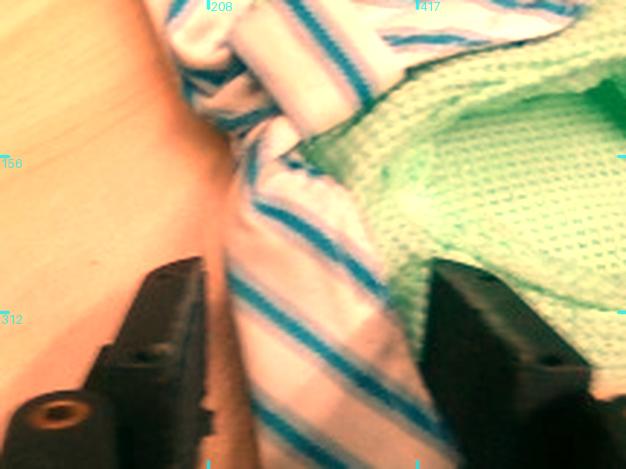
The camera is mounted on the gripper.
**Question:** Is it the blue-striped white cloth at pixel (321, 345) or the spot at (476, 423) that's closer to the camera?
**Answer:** The spot at (476, 423).

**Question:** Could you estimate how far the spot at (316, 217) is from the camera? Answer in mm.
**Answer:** 106 mm.

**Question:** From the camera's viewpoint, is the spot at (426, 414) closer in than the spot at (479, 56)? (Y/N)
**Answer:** Y.

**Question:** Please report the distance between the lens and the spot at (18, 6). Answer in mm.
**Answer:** 132 mm.

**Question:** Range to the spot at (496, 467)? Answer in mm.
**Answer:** 73 mm.

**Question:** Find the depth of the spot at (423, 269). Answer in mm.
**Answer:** 102 mm.

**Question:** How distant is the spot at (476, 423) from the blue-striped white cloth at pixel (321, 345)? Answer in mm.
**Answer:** 31 mm.

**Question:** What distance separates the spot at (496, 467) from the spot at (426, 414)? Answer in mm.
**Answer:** 20 mm.

